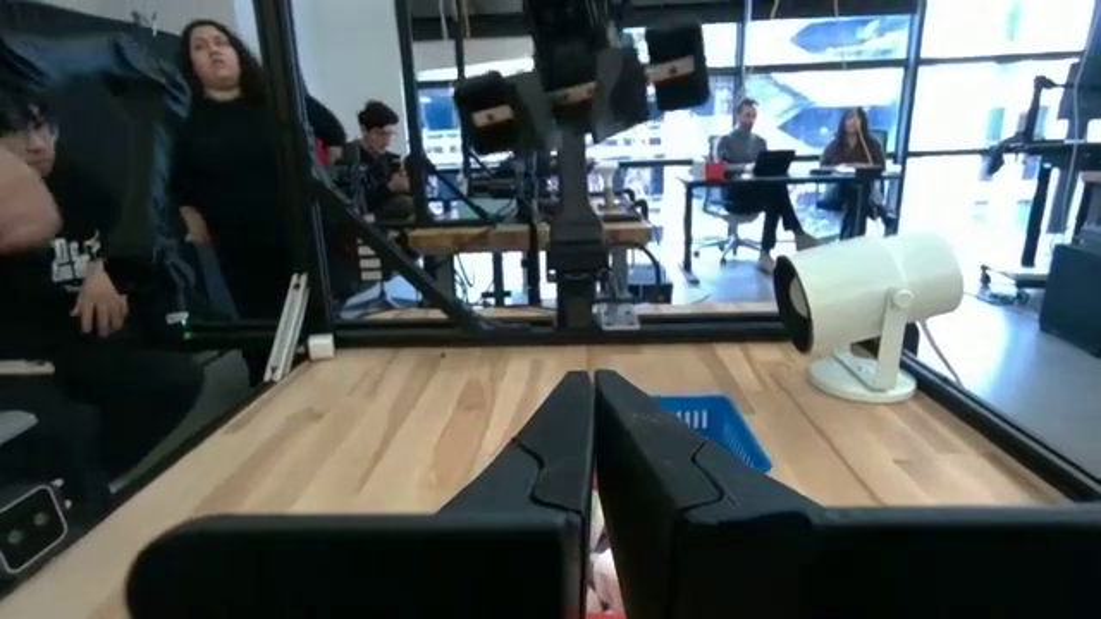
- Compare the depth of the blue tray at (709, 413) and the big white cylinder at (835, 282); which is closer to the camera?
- It's the blue tray.
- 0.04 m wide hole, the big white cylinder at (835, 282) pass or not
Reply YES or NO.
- NO
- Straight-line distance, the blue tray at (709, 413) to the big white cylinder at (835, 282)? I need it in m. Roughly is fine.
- The distance is about 0.20 m.
